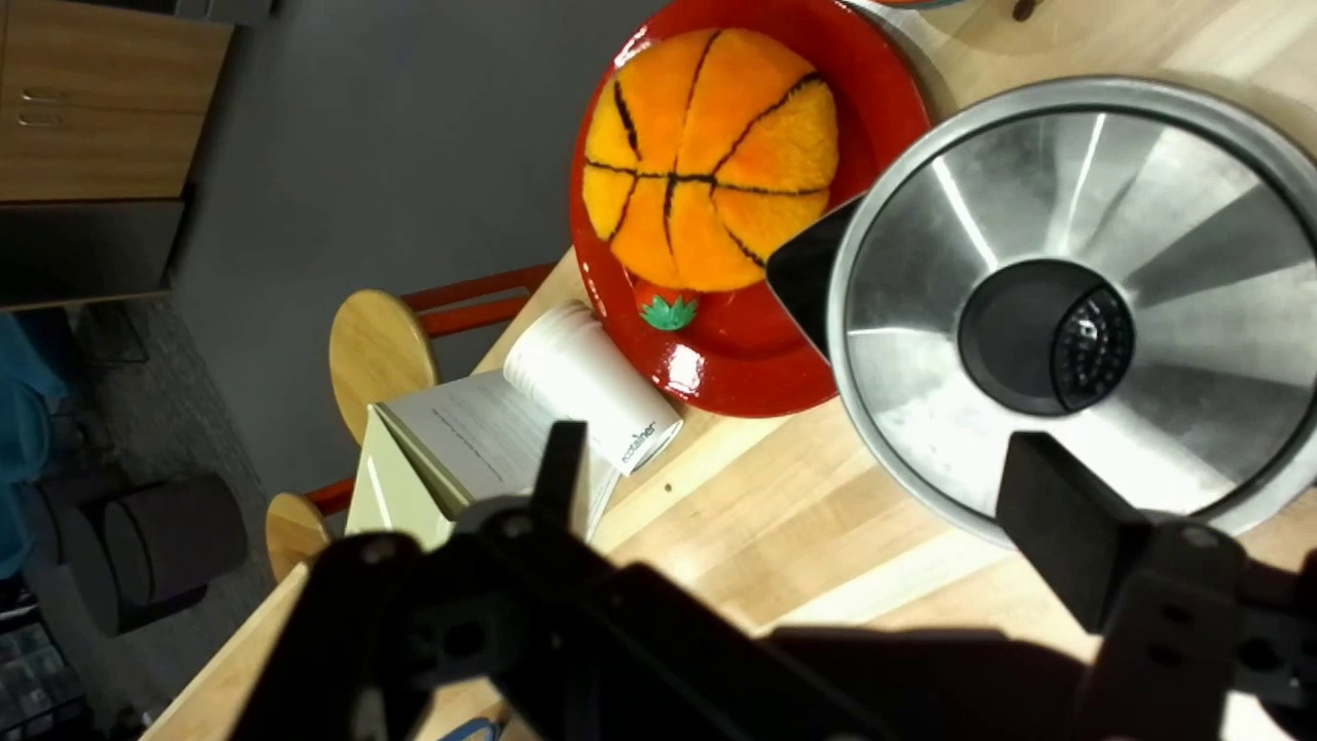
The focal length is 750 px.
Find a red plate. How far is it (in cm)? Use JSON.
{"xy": [762, 386], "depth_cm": 48.1}
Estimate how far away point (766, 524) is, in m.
0.523
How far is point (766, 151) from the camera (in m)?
0.367
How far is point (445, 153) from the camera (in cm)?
224.3
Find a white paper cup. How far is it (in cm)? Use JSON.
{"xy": [592, 386], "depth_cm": 51.1}
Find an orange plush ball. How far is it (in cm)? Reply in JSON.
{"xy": [710, 154], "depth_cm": 37.3}
